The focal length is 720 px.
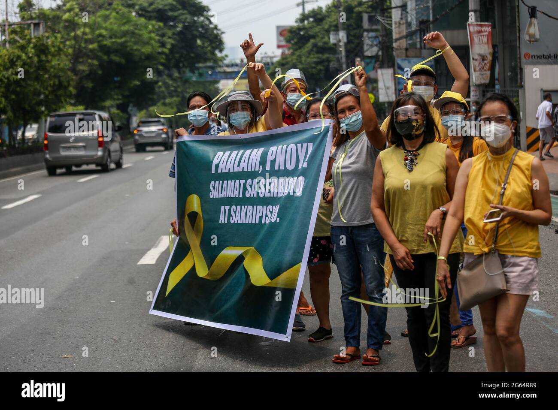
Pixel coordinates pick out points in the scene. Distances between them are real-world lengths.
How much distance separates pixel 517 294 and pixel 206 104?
348cm

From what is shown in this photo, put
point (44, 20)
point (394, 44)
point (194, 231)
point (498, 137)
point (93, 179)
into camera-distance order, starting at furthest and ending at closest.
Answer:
1. point (44, 20)
2. point (394, 44)
3. point (93, 179)
4. point (194, 231)
5. point (498, 137)

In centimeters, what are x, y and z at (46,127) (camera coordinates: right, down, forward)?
(-685, -230, 2114)

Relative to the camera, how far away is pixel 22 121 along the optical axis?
24.6 metres

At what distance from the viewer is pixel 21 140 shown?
2680cm

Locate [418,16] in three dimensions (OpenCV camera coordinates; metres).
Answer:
(7.19, -9.68, 36.88)

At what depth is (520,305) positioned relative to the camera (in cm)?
373

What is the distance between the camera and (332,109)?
5.36m

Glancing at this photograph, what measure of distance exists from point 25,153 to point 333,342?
2243 cm

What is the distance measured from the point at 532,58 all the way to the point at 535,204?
18.9 metres

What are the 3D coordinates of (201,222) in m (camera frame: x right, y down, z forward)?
(-0.64, 0.15, 5.88)

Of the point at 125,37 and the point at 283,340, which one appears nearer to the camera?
the point at 283,340

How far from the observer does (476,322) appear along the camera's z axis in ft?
19.9

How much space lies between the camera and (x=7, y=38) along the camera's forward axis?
79.6 ft

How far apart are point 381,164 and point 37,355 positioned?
2.93m

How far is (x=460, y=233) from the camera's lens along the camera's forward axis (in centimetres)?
430

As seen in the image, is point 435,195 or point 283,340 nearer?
point 435,195

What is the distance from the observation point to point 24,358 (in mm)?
5262

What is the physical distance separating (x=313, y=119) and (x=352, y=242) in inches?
45.3

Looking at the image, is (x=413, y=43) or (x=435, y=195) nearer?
(x=435, y=195)

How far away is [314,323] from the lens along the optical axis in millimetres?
6125

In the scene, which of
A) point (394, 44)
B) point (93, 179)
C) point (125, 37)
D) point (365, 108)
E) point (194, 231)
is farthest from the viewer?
point (125, 37)

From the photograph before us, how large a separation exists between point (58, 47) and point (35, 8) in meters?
9.23
